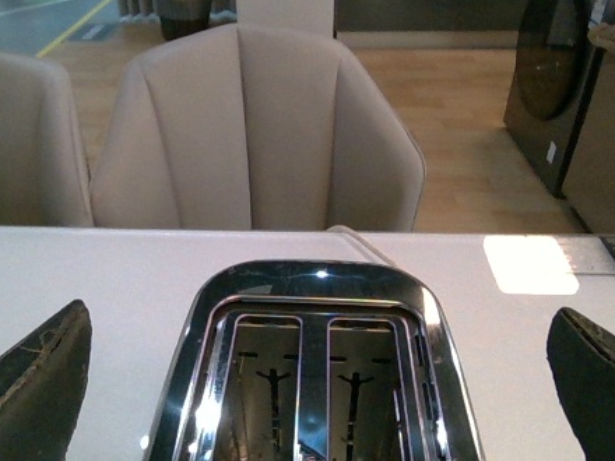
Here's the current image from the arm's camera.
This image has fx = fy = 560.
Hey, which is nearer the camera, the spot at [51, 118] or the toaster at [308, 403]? the toaster at [308, 403]
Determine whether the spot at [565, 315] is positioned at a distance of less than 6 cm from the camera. no
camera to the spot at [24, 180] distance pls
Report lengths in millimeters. approximately 804 mm
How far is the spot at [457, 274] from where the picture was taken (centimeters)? approximately 65.9 cm
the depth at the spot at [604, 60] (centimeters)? approximately 178.3 cm
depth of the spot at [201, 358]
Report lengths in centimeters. approximately 30.2 cm
